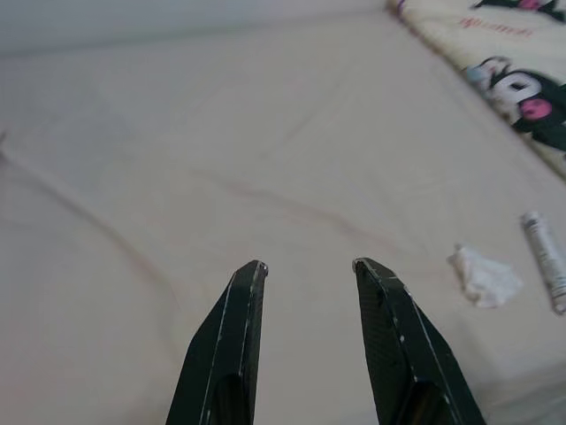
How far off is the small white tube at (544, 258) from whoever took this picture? Roughly 47.1 cm
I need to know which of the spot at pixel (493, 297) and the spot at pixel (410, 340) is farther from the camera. The spot at pixel (493, 297)
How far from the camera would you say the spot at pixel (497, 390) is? Roughly 39.8 cm
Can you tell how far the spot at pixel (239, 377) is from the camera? Roughly 6.5 cm
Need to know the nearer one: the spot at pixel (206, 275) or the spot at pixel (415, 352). The spot at pixel (415, 352)
